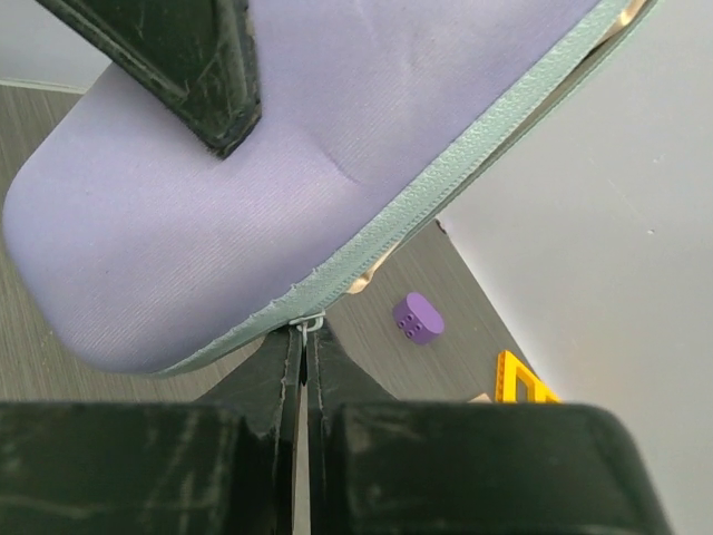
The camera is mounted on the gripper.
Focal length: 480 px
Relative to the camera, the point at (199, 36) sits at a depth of 9.8 centimeters.
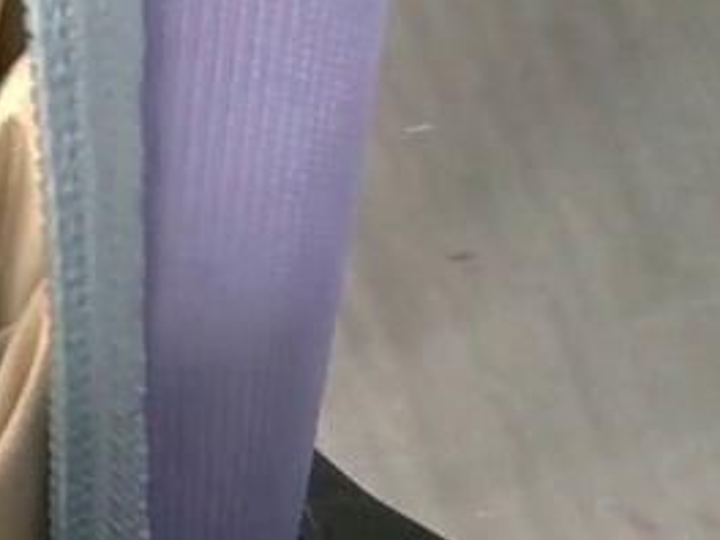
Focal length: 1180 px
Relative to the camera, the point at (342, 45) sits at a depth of 6.9 centimeters.
